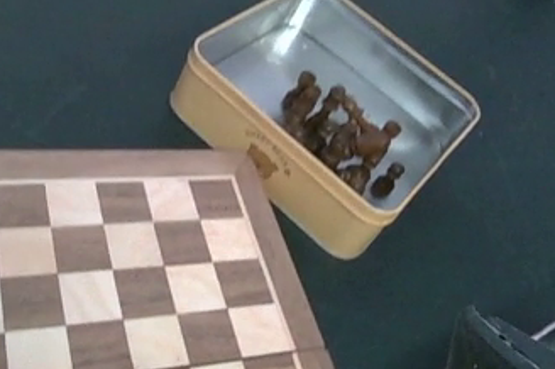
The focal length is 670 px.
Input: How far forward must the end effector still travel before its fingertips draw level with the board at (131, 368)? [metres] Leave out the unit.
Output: 0.175
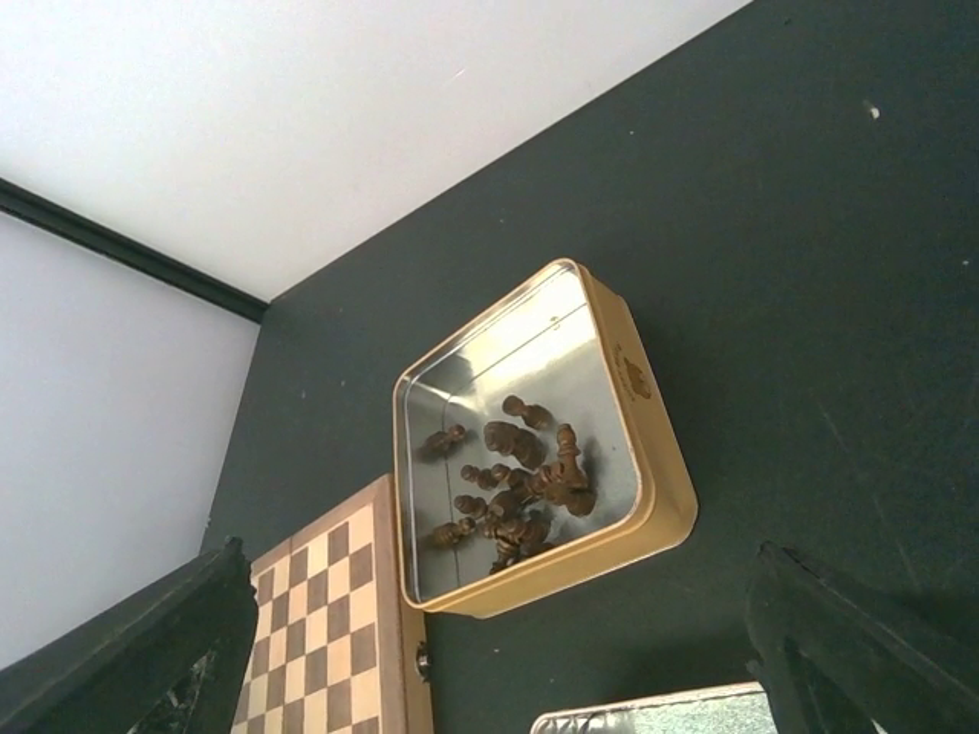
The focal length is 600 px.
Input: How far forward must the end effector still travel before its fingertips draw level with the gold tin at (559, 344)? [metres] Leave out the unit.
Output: 0.328
